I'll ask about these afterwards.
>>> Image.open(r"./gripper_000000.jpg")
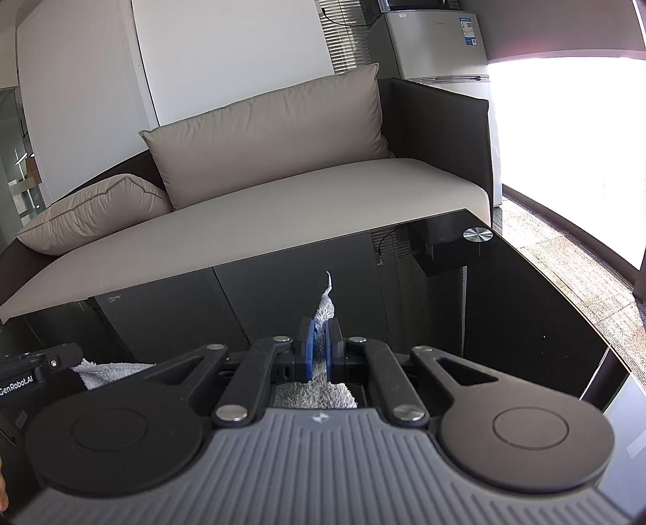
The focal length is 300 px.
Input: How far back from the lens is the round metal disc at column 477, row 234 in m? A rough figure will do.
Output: Looking through the camera, the round metal disc at column 477, row 234 is about 0.34m away.
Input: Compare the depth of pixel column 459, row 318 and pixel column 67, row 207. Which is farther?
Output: Of pixel column 459, row 318 and pixel column 67, row 207, the one farther from the camera is pixel column 67, row 207.
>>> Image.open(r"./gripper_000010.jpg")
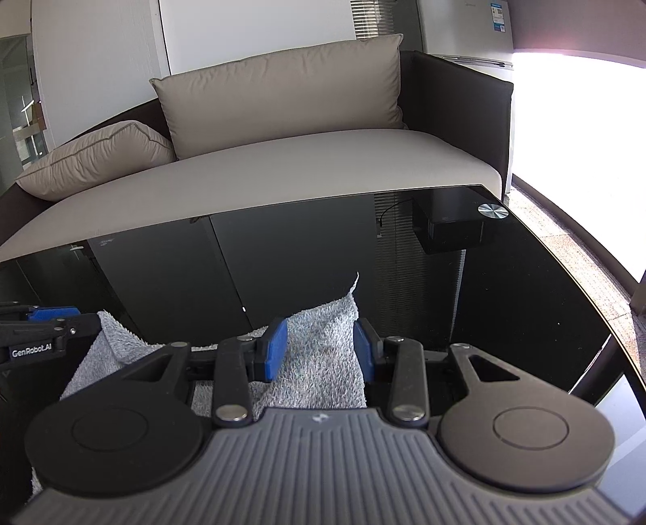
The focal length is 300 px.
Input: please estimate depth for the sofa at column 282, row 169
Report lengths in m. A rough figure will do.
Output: Relative to the camera, the sofa at column 282, row 169 sits at a depth of 0.67m.
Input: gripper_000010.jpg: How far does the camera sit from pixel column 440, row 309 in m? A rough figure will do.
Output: From where the picture was taken, pixel column 440, row 309 is about 0.20m away.
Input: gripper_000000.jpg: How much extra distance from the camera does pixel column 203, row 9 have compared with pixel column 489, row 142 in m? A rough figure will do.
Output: Relative to the camera, pixel column 203, row 9 is deeper than pixel column 489, row 142 by 0.49m.
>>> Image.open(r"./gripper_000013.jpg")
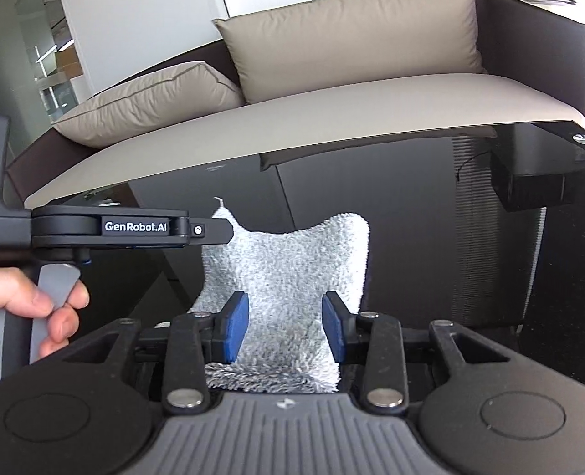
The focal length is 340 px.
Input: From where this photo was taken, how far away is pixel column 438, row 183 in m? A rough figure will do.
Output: From the look of it, pixel column 438, row 183 is 0.33m from the camera.
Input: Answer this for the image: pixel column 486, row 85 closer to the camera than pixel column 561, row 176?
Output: nope
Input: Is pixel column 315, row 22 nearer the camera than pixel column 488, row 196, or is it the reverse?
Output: Of pixel column 315, row 22 and pixel column 488, row 196, the one in front from the camera's view is pixel column 488, row 196.
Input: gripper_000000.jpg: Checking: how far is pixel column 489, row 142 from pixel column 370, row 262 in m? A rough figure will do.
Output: The Euclidean distance from pixel column 489, row 142 to pixel column 370, row 262 measures 0.45m.
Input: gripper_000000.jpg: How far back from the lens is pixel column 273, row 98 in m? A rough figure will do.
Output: The depth at pixel column 273, row 98 is 1.01m.
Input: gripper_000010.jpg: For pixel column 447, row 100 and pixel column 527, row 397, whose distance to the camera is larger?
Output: Seen from the camera, of pixel column 447, row 100 and pixel column 527, row 397 the further one is pixel column 447, row 100.
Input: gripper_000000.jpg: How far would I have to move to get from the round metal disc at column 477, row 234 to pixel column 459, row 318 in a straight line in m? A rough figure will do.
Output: The round metal disc at column 477, row 234 and pixel column 459, row 318 sit about 0.16m from each other.
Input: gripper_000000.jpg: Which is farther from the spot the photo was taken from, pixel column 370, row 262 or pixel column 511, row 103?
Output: Comparing pixel column 370, row 262 with pixel column 511, row 103, the object at greater depth is pixel column 511, row 103.
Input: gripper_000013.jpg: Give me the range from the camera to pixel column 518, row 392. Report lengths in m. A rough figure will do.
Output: The depth at pixel column 518, row 392 is 0.05m.
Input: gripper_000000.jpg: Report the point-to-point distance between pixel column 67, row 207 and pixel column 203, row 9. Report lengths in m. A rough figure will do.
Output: The Euclidean distance from pixel column 67, row 207 to pixel column 203, row 9 measures 1.18m.
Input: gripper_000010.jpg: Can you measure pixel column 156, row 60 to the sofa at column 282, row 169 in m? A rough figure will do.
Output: The Euclidean distance from pixel column 156, row 60 to the sofa at column 282, row 169 measures 1.18m.
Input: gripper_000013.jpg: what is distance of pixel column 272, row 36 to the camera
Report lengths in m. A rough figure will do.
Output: Pixel column 272, row 36 sits 1.04m from the camera.
